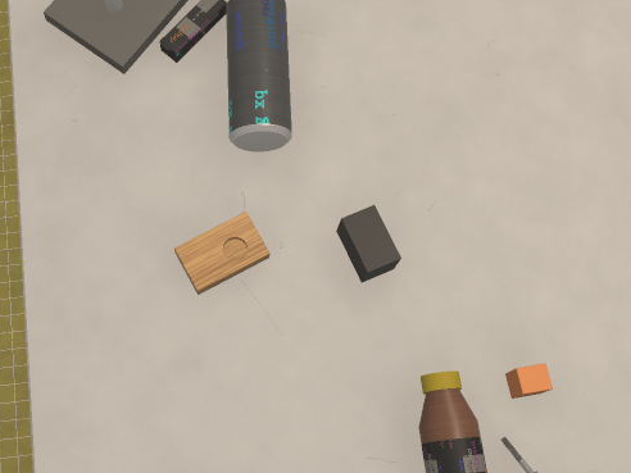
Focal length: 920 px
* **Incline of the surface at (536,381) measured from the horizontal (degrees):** 0
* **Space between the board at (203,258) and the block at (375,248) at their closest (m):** 0.062
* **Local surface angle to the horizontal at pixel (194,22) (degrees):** 1
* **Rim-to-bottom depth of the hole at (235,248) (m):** 0.006
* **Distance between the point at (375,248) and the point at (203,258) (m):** 0.140
